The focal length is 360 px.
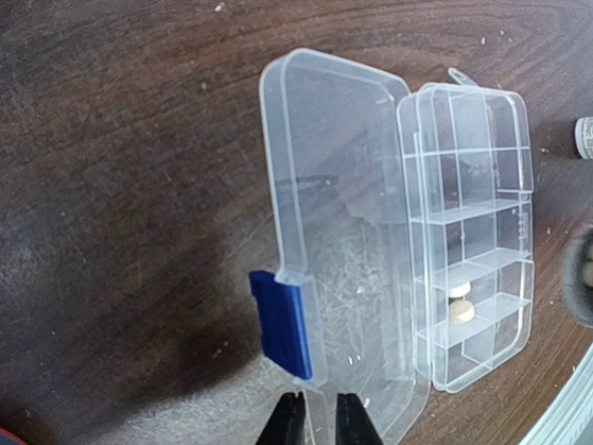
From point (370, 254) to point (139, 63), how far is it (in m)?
0.105

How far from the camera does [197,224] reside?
10.7 cm

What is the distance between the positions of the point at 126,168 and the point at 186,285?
4.0 centimetres

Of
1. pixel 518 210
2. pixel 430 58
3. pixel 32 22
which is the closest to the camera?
pixel 32 22

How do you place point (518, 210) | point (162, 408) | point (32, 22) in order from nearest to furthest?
point (32, 22), point (162, 408), point (518, 210)

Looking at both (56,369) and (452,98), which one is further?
(452,98)

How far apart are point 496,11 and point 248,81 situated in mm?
151

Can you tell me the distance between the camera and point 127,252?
100 millimetres

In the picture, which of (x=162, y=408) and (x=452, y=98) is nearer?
(x=162, y=408)

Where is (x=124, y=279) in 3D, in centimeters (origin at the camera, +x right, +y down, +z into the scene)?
(-5.2, 1.7, 10.0)

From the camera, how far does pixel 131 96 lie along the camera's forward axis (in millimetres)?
96

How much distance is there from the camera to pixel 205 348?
0.110 metres

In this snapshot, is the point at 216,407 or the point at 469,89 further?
the point at 469,89

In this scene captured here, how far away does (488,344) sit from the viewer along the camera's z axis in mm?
153

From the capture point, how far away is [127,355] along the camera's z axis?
10.1 cm

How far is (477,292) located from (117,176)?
0.156m

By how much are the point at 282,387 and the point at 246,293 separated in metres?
0.040

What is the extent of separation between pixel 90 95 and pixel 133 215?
0.128ft

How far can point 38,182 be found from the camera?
3.44 inches

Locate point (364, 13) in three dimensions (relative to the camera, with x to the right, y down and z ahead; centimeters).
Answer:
(2.6, -8.2, 12.2)

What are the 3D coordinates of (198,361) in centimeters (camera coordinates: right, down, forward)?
(-3.3, 4.6, 11.0)

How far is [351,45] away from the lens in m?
0.121

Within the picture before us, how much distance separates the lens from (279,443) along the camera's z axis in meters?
0.067
